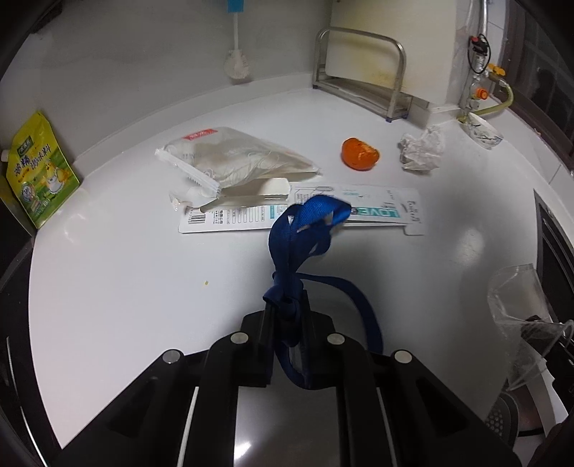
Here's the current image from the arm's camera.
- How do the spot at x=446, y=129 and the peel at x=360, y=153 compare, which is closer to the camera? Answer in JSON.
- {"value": "peel at x=360, y=153"}
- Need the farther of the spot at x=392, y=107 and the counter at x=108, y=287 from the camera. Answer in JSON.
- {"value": "spot at x=392, y=107"}
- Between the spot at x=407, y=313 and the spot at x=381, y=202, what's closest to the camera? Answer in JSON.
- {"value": "spot at x=407, y=313"}
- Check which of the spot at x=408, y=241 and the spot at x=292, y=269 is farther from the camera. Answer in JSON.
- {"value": "spot at x=408, y=241"}
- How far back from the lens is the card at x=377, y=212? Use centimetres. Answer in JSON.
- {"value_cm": 17.6}
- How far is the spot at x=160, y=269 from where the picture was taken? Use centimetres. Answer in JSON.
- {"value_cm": 16.6}
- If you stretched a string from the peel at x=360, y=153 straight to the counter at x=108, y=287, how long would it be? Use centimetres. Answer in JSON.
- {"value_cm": 29.5}
